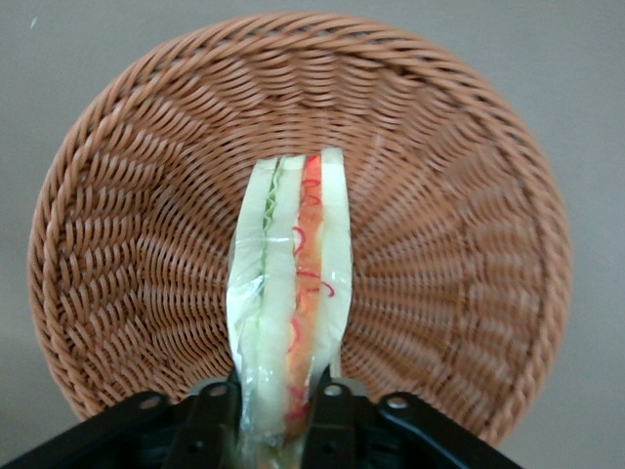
The depth of the reddish-brown woven wicker basket at pixel (128, 245) is 24.2cm.
The depth of the point at (426, 234) is 24.0cm.
The depth of the point at (97, 410) is 22.0cm.
The depth of the point at (409, 277) is 24.5cm.
The depth of the point at (8, 180) is 24.8cm.
The depth of the point at (209, 57) is 18.1cm.
Between the point at (330, 172) and the point at (404, 18), the nearer to the camera turns out to be the point at (330, 172).
